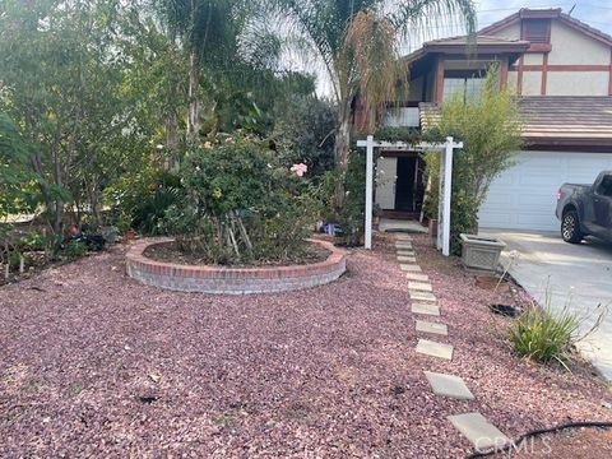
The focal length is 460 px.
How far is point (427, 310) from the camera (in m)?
4.926
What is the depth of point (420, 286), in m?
5.977
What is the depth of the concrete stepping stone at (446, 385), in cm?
311.5
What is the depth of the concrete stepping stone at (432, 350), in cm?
379.0
